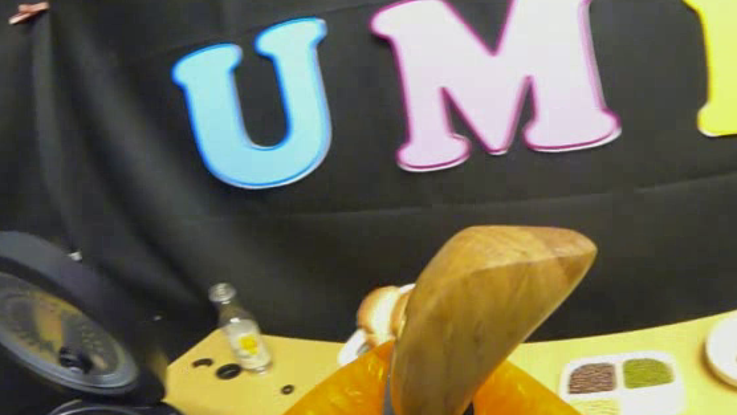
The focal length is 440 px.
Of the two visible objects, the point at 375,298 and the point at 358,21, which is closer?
the point at 375,298

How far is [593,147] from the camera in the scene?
59.8 cm

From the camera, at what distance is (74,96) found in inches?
29.22

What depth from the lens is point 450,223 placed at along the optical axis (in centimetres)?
69.5

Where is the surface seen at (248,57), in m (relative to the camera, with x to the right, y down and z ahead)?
(-0.224, -0.296, 0.704)

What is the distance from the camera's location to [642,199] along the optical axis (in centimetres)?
59.8

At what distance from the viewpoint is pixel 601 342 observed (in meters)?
0.561

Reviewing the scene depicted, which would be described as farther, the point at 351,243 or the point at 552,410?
the point at 351,243

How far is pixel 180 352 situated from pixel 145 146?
53.9 centimetres

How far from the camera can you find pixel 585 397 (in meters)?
0.452

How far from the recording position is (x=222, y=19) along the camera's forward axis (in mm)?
692

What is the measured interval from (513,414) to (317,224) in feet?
2.236

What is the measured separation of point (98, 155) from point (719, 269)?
1254mm

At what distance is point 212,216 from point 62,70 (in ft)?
1.740

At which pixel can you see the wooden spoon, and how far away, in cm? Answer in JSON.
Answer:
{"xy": [475, 325], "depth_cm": 8.7}

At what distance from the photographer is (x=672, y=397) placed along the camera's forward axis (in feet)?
1.256

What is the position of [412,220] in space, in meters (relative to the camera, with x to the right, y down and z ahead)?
(0.074, 0.026, 0.711)

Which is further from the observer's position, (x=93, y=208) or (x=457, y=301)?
(x=93, y=208)
